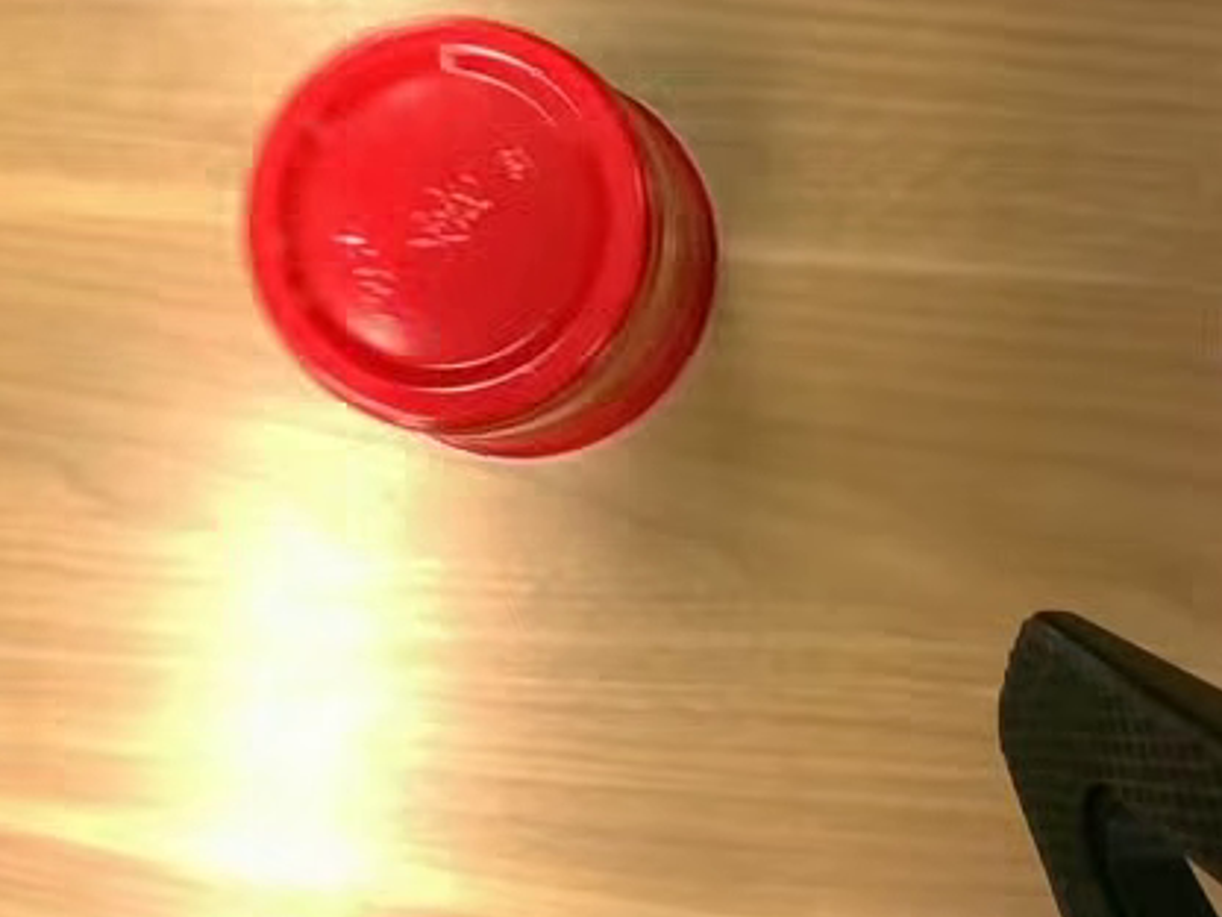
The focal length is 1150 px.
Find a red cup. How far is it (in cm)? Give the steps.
Pixel: (483, 233)
Opposite edges: (391, 420), (572, 58)
Size in pixels = √((572 − 391)² + (420 − 58)²) = 405 px
True size ≈ 6.0 cm
Distance from the camera = focal length × true size / size in pixels = 1150 × 6.0 / 405 = 17.0 cm
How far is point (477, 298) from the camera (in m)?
0.17
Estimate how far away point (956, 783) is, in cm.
26.5
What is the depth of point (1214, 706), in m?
0.07
